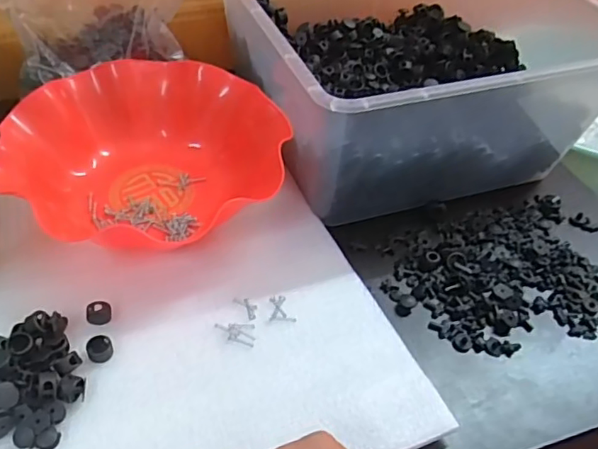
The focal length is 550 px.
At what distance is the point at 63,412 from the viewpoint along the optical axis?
1.055 feet

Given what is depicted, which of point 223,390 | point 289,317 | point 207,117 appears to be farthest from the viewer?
point 207,117

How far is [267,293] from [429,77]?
1.045 ft

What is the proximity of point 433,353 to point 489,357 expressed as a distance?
1.61 inches

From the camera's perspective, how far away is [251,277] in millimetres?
420

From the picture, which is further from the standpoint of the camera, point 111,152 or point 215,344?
point 111,152

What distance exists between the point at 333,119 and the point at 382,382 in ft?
0.61

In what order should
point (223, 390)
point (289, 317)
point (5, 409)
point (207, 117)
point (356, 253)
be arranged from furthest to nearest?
point (207, 117), point (356, 253), point (289, 317), point (223, 390), point (5, 409)

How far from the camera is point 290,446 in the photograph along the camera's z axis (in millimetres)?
252

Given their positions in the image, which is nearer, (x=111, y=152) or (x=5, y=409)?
(x=5, y=409)

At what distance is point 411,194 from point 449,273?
78mm

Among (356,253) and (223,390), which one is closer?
(223,390)

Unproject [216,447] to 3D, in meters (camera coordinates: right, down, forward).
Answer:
(-0.051, 0.136, 0.324)

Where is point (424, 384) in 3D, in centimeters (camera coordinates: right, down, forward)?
(8.1, 10.5, 36.3)

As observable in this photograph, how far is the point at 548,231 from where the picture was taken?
50.4 cm

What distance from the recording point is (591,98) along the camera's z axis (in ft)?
1.65

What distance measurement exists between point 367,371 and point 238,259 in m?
0.13

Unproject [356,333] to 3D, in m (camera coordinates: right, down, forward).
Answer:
(0.040, 0.078, 0.391)

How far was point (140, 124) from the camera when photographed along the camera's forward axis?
50.4 centimetres

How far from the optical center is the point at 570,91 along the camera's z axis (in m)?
0.52

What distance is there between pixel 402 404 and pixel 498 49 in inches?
15.58

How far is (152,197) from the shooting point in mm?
471

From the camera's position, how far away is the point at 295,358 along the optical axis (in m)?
0.37
